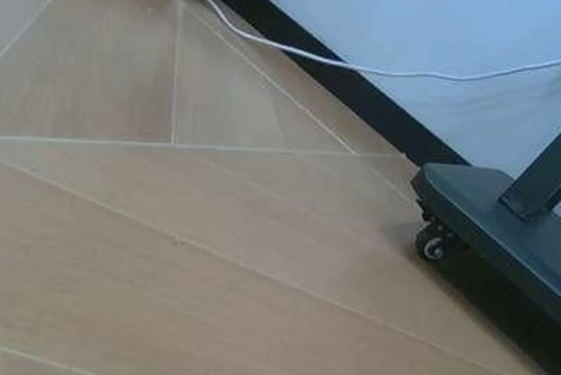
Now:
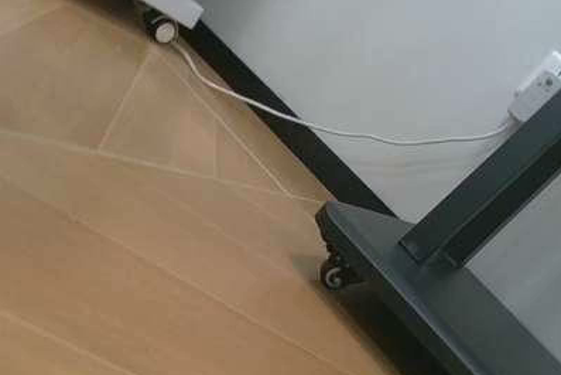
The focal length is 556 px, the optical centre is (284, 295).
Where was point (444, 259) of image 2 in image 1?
[540, 209]
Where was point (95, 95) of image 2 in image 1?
[145, 73]
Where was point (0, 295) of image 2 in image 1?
[134, 364]
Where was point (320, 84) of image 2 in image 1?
[364, 20]
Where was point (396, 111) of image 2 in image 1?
[456, 41]
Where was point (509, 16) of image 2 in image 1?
out of view
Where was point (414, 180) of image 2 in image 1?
[483, 118]
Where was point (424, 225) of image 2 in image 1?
[526, 178]
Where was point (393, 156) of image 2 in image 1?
[456, 93]
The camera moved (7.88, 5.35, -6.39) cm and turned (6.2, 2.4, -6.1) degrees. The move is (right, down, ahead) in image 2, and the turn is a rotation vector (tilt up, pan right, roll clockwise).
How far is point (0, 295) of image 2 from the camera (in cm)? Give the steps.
In image 1: (134, 364)
Lens distortion: small
With the camera's turn undone = (134, 364) rotated by (-6.2, -2.4, 6.1) degrees = (96, 409)
Shift in y = 409 - 295 = 114 px
Pixels from centre = 409 - 295 = 114 px
Depth = (focal length · move down - pixels from centre · move ahead) / shift = (556 · 5.35 - 114 · (-6.39)) / 114 = (2974.6 - (-728.46)) / 114 = 3703.06 / 114 = 32.5 cm
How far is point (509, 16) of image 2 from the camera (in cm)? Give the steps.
In image 1: out of view, so can't triangulate
Depth by eye ≈ 94.6 cm
